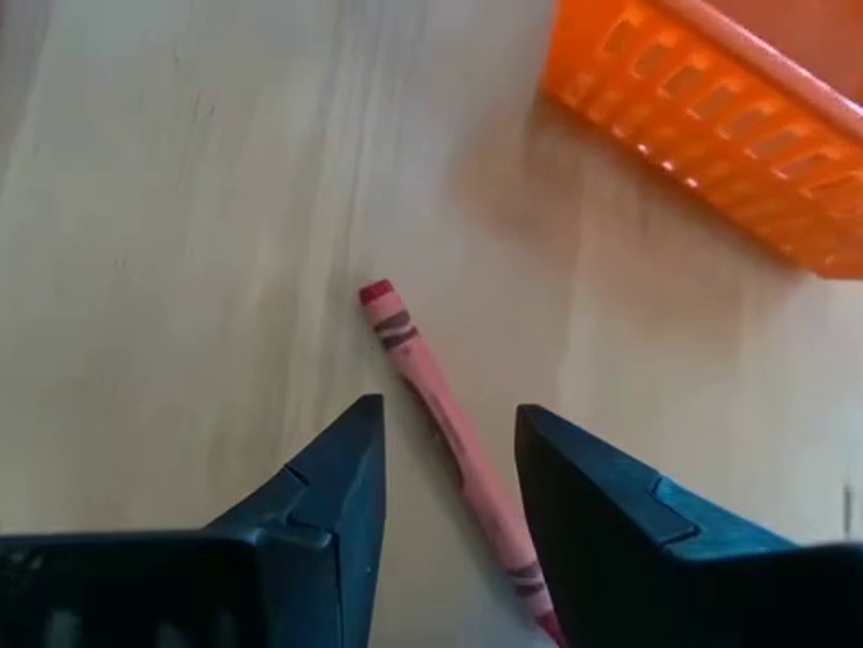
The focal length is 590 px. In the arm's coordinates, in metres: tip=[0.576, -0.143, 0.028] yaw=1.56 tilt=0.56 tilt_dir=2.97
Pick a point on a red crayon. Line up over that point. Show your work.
Red crayon: pixel (409, 351)
Spot straight below the gripper: (447, 426)
Error right in the picture ≈ -0.009 m
Error up in the picture ≈ 0.016 m
Picture right, in the arm's axes = (cos(yaw), sin(yaw)) = (cos(1.56), sin(1.56)) = (0.011, 1.000)
Picture up, in the arm's axes = (-sin(yaw), cos(yaw)) = (-1.000, 0.011)
Move = error right × picture right + error up × picture up = -0.009 × (0.011, 1.000) + 0.016 × (-1.000, 0.011) = (-0.016, -0.009) m
Target = tip + move = (0.576, -0.143) + (-0.016, -0.009) = (0.560, -0.152) m
Length of the move = √((-0.016)² + (-0.009)²) = 0.018 m
Lined up already (within 0.02 m)? 0.018 < 0.02, so yes
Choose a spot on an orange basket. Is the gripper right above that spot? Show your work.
Orange basket: pixel (759, 146)
Spot straight below the gripper: (447, 426)
Error right in the picture ≈ 0.055 m
Error up in the picture ≈ 0.053 m
Picture right, in the arm's axes = (cos(yaw), sin(yaw)) = (cos(1.56), sin(1.56)) = (0.011, 1.000)
Picture up, in the arm's axes = (-sin(yaw), cos(yaw)) = (-1.000, 0.011)
Move = error right × picture right + error up × picture up = 0.055 × (0.011, 1.000) + 0.053 × (-1.000, 0.011) = (-0.052, 0.056) m
Target = tip + move = (0.576, -0.143) + (-0.052, 0.056) = (0.524, -0.087) m
Length of the move = √((-0.052)² + 0.056²) = 0.076 m
Lined up (within 0.02 m)? 0.076 ≥ 0.02, so no
